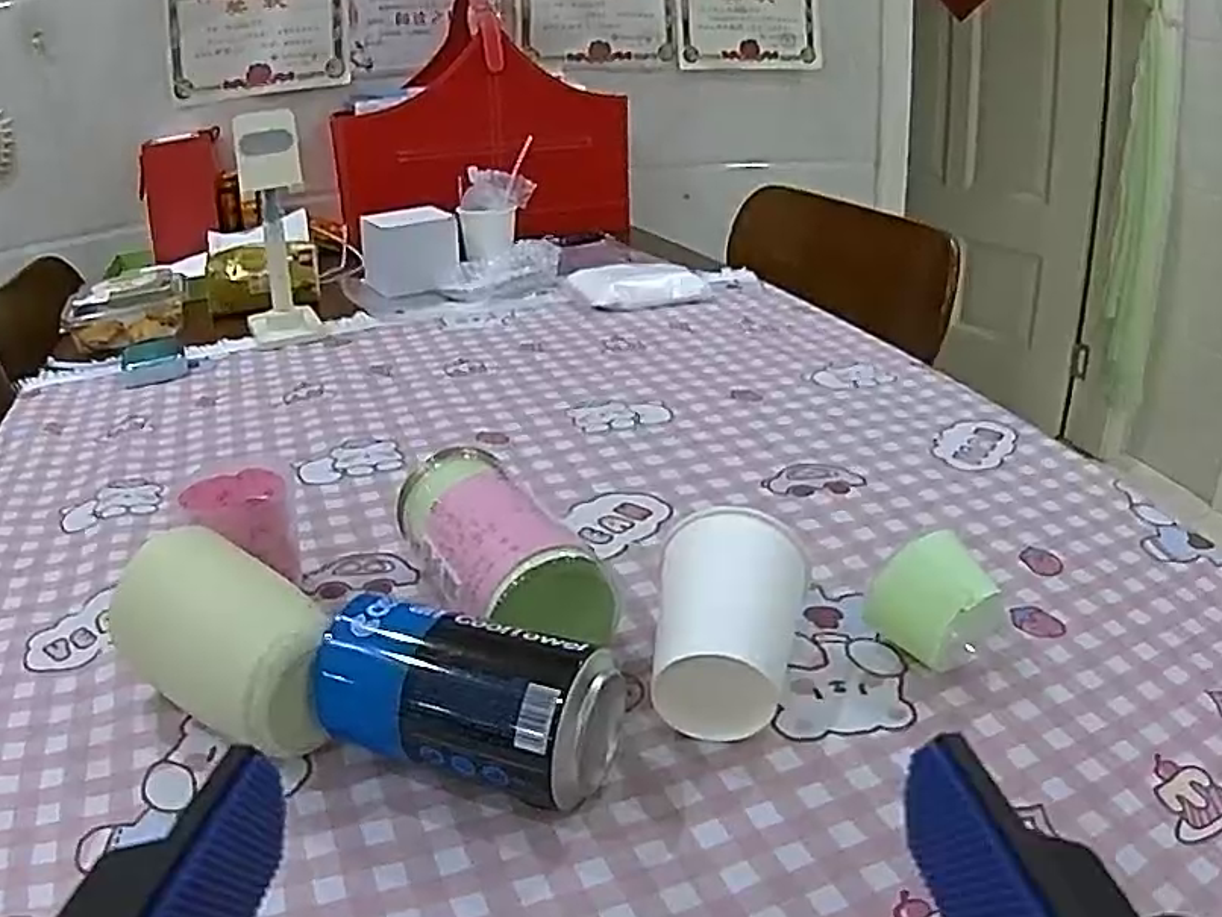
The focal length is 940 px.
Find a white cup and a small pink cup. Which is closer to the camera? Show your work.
White cup: at (737, 575), depth ≈ 40.2 cm
Small pink cup: at (249, 499), depth ≈ 45.3 cm
Depths: 40.2 < 45.3
Closer: white cup
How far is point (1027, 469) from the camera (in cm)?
62.4
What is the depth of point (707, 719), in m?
0.388
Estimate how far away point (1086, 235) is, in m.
2.177
